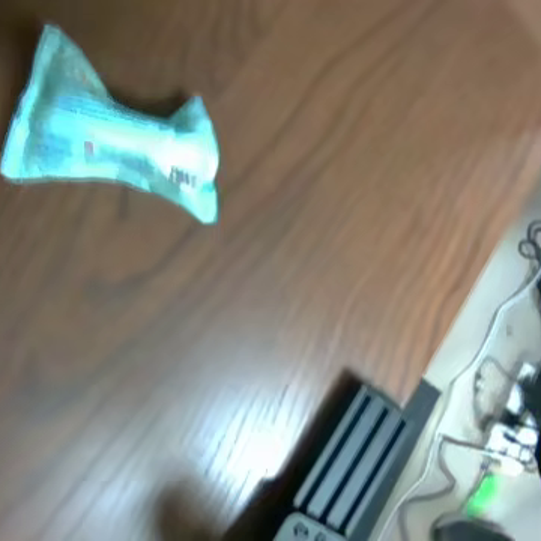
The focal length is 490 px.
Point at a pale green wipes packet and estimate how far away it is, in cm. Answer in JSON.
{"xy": [83, 140], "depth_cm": 26.9}
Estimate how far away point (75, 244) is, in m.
0.311
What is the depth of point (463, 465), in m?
1.513
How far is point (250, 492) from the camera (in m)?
0.362
